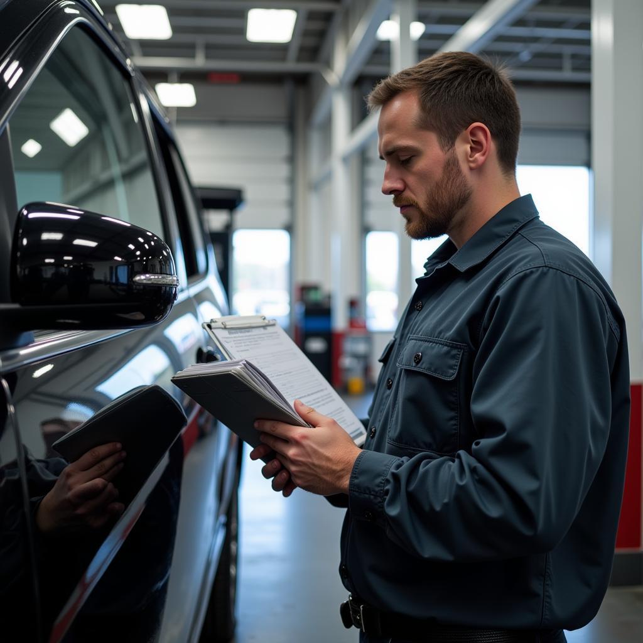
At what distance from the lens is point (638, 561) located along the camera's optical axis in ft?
11.2

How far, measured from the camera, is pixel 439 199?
123 centimetres

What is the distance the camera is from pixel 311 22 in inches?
420

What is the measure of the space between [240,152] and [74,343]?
1334 cm

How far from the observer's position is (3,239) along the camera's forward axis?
2.87 feet

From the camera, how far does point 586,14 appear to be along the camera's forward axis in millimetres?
9766

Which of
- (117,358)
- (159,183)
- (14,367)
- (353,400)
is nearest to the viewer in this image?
(14,367)

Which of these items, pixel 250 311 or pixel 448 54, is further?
pixel 250 311

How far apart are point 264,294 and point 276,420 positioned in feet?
42.9

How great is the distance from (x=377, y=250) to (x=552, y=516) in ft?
40.3

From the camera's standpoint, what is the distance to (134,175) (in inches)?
112

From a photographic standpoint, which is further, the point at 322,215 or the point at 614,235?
the point at 322,215

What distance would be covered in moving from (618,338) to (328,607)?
2380 mm

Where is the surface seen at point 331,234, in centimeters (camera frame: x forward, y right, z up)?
(1185, 17, 141)

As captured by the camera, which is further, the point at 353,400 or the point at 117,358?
the point at 353,400

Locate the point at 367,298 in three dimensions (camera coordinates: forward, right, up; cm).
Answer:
(1335, 84, 42)

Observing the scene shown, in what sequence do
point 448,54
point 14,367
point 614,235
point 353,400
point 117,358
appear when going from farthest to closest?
1. point 353,400
2. point 614,235
3. point 448,54
4. point 117,358
5. point 14,367

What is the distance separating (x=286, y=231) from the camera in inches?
554

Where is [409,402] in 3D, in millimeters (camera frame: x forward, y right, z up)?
(1141, 136, -125)

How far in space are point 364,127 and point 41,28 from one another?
7.91 meters

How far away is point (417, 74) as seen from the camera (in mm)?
1248

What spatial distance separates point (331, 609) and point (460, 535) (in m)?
2.32

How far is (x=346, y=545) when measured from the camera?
125 cm
